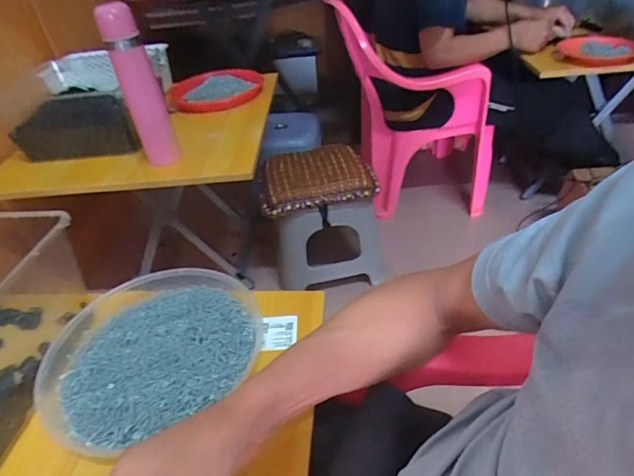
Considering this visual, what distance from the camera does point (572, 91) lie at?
1.272 metres

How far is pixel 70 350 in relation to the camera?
0.467 m

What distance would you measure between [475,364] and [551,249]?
0.650ft

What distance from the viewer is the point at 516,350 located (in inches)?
17.41

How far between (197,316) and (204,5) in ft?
3.960

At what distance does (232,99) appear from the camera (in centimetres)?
102.5

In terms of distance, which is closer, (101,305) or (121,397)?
(121,397)

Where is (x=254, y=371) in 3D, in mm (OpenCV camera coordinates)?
(-67, 144, 448)

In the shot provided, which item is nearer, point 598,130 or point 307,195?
point 307,195

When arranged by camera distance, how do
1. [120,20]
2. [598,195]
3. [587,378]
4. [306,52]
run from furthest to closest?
[306,52] > [120,20] > [598,195] > [587,378]

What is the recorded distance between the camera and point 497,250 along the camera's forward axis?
0.359m

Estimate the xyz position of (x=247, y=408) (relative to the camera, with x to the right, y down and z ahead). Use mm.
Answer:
(-52, 129, 316)

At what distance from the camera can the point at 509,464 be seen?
0.873ft

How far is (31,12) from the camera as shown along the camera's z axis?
1.118 m

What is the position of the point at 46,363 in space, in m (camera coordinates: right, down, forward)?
(-0.286, 0.133, 0.441)

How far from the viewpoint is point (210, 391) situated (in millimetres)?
427

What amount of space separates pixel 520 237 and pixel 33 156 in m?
1.000

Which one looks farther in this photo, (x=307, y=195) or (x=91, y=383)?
(x=307, y=195)

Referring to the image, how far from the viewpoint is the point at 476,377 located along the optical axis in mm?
453

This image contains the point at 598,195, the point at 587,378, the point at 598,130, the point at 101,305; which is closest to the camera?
the point at 587,378

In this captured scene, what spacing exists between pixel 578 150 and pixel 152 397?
1.491 m

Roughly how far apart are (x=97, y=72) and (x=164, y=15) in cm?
42.8

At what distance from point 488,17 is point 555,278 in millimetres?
1390
